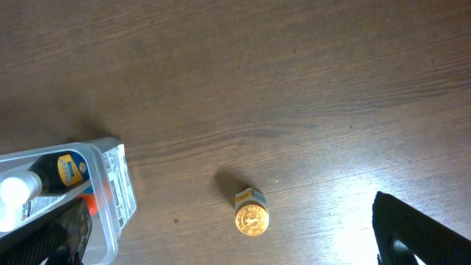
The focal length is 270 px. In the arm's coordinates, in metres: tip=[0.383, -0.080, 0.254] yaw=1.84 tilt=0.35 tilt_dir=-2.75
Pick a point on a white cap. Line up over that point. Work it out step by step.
White cap: at (20, 188)
Spot straight below the gripper: (230, 124)
Gap right in the image ≈ -0.197 m
Gap up in the image ≈ -0.051 m
Image right, in the arm's axes = (cos(yaw), sin(yaw)) = (cos(1.84), sin(1.84)) = (-0.266, 0.964)
Image up, in the arm's axes = (-sin(yaw), cos(yaw)) = (-0.964, -0.266)
Move = gap right * image right + gap up * image up = -0.197 * (-0.266, 0.964) + (-0.051) * (-0.964, -0.266) = (0.102, -0.176) m
Goal = tip + move = (0.383, -0.080) + (0.102, -0.176) = (0.485, -0.256) m
Distance to move = sqrt(0.102^2 + (-0.176)^2) = 0.203 m
Lined up before the move (within 0.02 m)? 0.203 >= 0.02, so no
